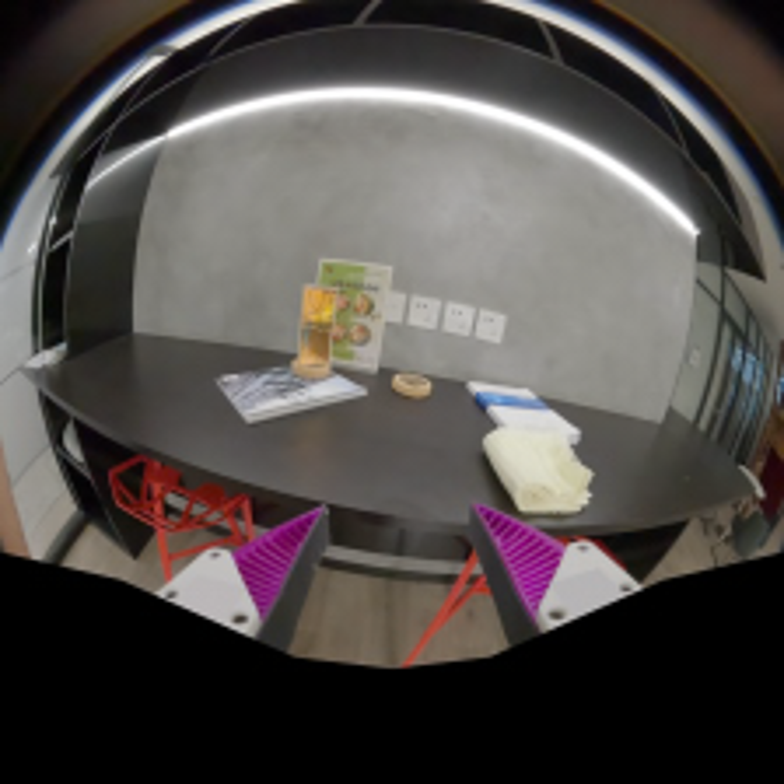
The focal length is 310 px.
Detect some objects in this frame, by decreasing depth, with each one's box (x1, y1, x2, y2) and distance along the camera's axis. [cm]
- white wall socket: [476, 308, 508, 343], 87.8 cm
- white wall socket: [410, 294, 441, 329], 87.6 cm
- white wall socket: [441, 301, 476, 336], 87.3 cm
- white wall socket: [385, 290, 406, 322], 87.1 cm
- green and white sign: [315, 259, 392, 371], 85.2 cm
- round wooden coaster: [392, 374, 430, 399], 76.0 cm
- blue and white book: [466, 382, 581, 444], 74.7 cm
- round wooden coaster: [290, 357, 332, 382], 73.9 cm
- blue and white book: [217, 368, 368, 424], 62.2 cm
- cream folded towel: [483, 427, 592, 514], 44.2 cm

